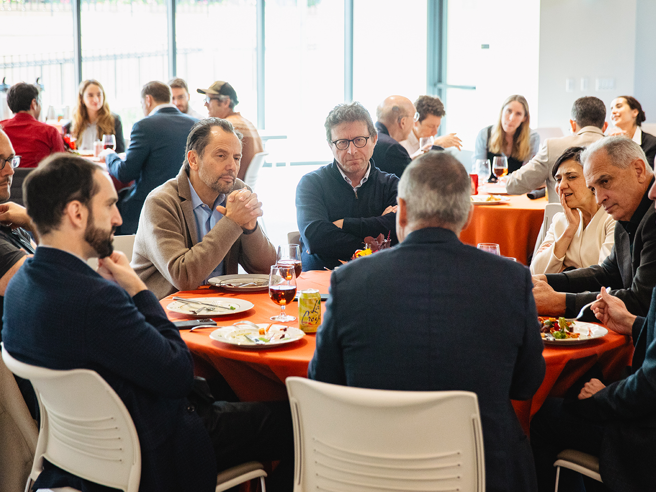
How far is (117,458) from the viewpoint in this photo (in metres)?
1.64

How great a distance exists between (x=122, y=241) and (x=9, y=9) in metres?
7.73

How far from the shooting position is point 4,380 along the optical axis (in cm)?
214

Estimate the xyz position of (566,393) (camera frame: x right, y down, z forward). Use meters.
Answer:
(0.77, 0.47, 2.13)

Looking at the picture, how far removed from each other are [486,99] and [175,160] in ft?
17.8

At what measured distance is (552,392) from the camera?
2.11 metres

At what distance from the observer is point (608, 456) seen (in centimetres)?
181

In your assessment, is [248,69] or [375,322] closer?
[375,322]

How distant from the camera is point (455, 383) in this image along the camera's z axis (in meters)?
1.44

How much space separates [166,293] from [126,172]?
2590 mm

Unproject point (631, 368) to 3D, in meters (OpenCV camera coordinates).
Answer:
(0.93, 0.38, 2.03)

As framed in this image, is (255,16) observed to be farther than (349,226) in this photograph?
Yes

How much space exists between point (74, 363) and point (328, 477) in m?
0.65

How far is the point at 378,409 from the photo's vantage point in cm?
136

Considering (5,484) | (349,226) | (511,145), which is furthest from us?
(511,145)

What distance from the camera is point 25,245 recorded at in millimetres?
2524

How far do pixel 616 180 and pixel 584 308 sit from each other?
49cm

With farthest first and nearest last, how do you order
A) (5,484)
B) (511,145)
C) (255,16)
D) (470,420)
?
(255,16) > (511,145) > (5,484) > (470,420)

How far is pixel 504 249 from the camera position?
4.50 metres

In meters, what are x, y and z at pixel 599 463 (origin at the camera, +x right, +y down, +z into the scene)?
(0.75, 0.60, 1.83)

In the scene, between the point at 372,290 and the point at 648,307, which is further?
the point at 648,307

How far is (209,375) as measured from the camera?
2.19 meters

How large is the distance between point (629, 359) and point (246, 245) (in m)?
1.61
